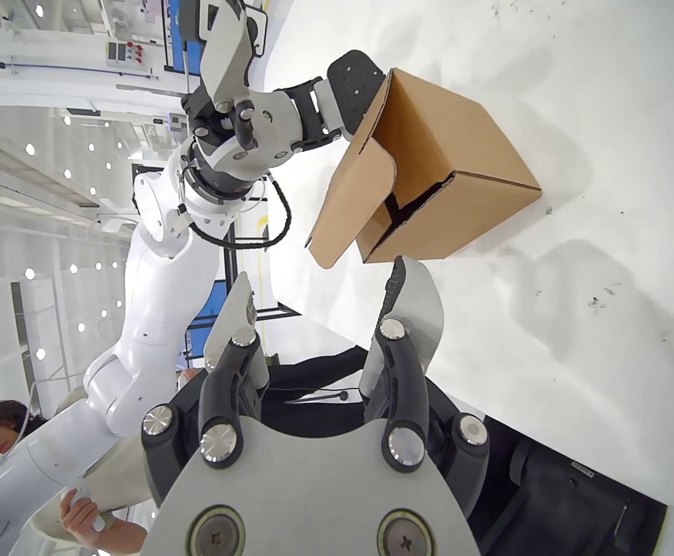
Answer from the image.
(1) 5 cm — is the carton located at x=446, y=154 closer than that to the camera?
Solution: no
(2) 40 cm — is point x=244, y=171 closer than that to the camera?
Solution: yes
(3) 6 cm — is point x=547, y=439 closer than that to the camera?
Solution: no
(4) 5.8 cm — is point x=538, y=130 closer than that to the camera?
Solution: no
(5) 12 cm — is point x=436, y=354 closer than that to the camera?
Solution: no
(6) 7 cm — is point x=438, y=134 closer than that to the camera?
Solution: no
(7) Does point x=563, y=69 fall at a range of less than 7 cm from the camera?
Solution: no
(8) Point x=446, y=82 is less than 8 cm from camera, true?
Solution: no
